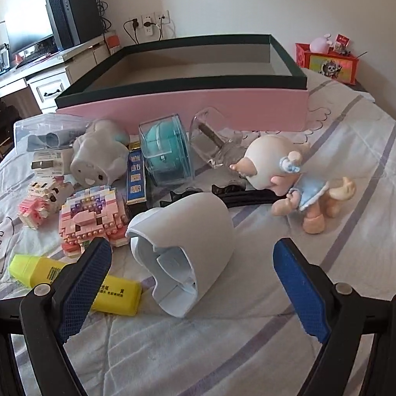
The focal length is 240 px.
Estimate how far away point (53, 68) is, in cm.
93.1
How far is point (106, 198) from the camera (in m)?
0.16
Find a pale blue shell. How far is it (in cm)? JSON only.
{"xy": [186, 250], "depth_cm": 9.8}
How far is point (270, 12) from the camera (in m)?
1.04
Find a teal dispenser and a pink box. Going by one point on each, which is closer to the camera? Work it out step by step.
Teal dispenser: pixel (166, 153), depth ≈ 16.6 cm
Pink box: pixel (184, 103), depth ≈ 22.3 cm
Compare the depths: 16.6 < 22.3
Answer: teal dispenser
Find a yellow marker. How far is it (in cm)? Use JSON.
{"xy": [118, 295], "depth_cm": 11.5}
